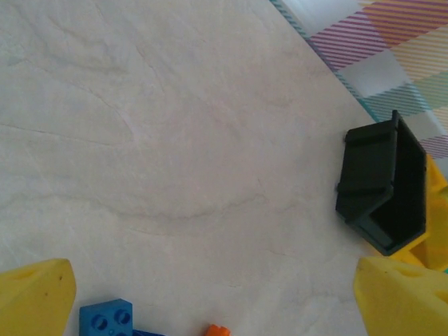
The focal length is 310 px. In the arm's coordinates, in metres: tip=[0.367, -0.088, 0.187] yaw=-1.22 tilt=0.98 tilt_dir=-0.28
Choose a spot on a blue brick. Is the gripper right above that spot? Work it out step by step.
Blue brick: pixel (106, 325)
Spot straight below the gripper: (52, 258)
Gap right in the picture ≈ 0.033 m
Gap up in the picture ≈ -0.043 m
Picture right, in the arm's axes = (cos(yaw), sin(yaw)) = (cos(-1.22), sin(-1.22)) = (0.344, -0.939)
Picture up, in the arm's axes = (-sin(yaw), cos(yaw)) = (0.939, 0.344)
Move = gap right × picture right + gap up × picture up = 0.033 × (0.344, -0.939) + (-0.043) × (0.939, 0.344) = (-0.029, -0.046) m
Target = tip + move = (0.367, -0.088) + (-0.029, -0.046) = (0.338, -0.134) m
Length of the move = √((-0.029)² + (-0.046)²) = 0.054 m
Lined up (within 0.02 m)? 0.054 ≥ 0.02, so no
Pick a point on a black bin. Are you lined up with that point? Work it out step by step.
Black bin: pixel (382, 183)
Spot straight below the gripper: (52, 258)
Gap right in the picture ≈ 0.364 m
Gap up in the picture ≈ 0.084 m
Picture right, in the arm's axes = (cos(yaw), sin(yaw)) = (cos(-1.22), sin(-1.22)) = (0.344, -0.939)
Picture up, in the arm's axes = (-sin(yaw), cos(yaw)) = (0.939, 0.344)
Move = gap right × picture right + gap up × picture up = 0.364 × (0.344, -0.939) + 0.084 × (0.939, 0.344) = (0.204, -0.313) m
Target = tip + move = (0.367, -0.088) + (0.204, -0.313) = (0.571, -0.401) m
Length of the move = √(0.204² + (-0.313)²) = 0.374 m
Lined up (within 0.02 m)? 0.374 ≥ 0.02, so no
